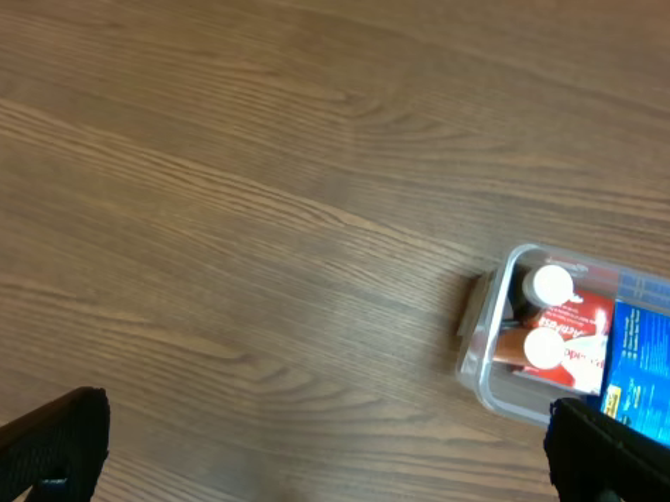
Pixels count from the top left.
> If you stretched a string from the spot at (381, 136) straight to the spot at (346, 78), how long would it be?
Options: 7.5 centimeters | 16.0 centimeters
7.5 centimeters
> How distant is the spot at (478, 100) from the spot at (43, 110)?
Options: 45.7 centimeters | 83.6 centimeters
45.7 centimeters
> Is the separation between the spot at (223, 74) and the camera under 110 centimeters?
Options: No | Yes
Yes
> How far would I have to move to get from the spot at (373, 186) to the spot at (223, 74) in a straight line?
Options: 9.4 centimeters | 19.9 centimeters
19.9 centimeters
